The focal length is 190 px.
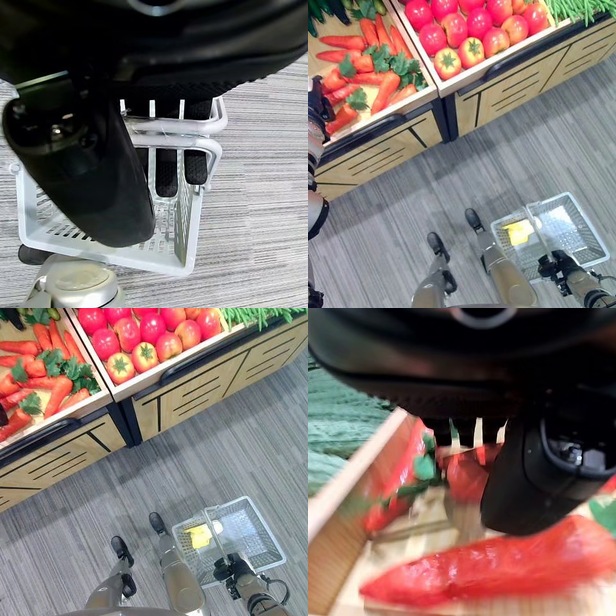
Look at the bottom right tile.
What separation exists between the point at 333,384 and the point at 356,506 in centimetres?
28.1

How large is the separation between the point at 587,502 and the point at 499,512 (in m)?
0.100

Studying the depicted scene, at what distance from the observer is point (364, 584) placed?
0.333 feet

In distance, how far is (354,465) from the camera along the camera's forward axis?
14.6 cm

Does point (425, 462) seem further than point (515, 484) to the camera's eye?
Yes

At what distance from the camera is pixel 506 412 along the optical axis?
0.212 ft

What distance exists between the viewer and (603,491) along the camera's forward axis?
0.141 meters

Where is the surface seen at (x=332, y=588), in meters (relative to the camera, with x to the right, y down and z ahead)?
(-0.075, 0.073, 0.116)

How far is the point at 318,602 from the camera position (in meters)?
0.106

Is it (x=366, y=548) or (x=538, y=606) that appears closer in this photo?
(x=538, y=606)

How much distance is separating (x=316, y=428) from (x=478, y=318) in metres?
0.239

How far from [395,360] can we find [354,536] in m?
0.127

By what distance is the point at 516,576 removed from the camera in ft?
0.313

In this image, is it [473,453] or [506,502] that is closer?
[506,502]

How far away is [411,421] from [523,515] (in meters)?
0.180

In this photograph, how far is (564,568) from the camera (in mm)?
93

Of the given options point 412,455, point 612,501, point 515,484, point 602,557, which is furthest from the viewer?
point 412,455

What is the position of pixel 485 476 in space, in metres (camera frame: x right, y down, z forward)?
(0.016, 0.010, 0.131)

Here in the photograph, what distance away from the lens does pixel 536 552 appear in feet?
0.316

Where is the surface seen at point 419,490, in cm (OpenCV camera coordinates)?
(-3.4, 2.3, 16.2)

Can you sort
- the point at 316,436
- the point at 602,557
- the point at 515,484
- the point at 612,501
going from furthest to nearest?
the point at 316,436, the point at 612,501, the point at 602,557, the point at 515,484

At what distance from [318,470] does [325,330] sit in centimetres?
16.8

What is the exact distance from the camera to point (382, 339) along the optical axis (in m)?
0.040
